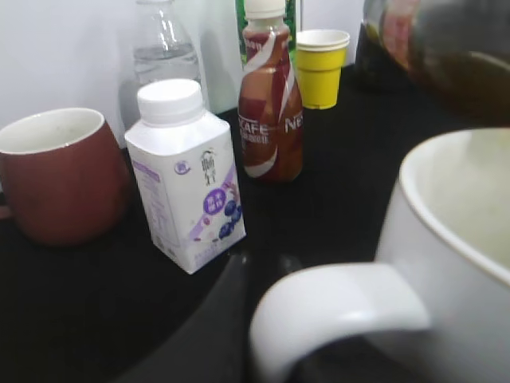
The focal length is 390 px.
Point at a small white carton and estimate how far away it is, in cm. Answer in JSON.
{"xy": [188, 175], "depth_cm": 23.7}
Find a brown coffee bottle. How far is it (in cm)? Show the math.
Pixel: (270, 100)
Edge pixels: (239, 91), (298, 90)
Apparent size = √((298 − 239)² + (91 − 90)²) = 59 px
True size ≈ 5.0 cm
Depth = focal length × true size / apparent size = 390 × 5.0 / 59 = 33.1 cm
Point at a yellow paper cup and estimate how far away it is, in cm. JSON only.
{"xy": [321, 63], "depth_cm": 47.2}
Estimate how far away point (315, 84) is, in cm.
48.3
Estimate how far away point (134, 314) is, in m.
0.238
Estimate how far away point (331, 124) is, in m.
0.449
